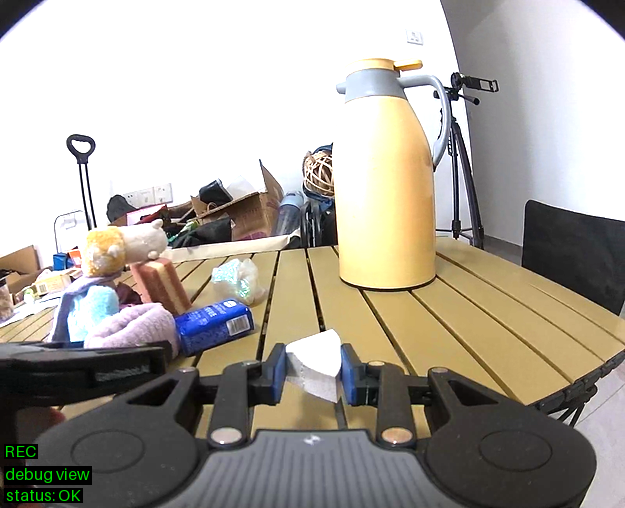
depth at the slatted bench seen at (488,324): 9.8 inches.
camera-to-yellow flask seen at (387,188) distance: 12.8 inches.
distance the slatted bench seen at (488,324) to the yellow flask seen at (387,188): 7.5 inches.
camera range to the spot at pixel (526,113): 59.9 inches.
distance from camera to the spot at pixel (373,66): 11.7 inches.
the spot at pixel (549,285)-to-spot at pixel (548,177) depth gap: 48.6 inches.
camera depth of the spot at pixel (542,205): 19.4 inches.
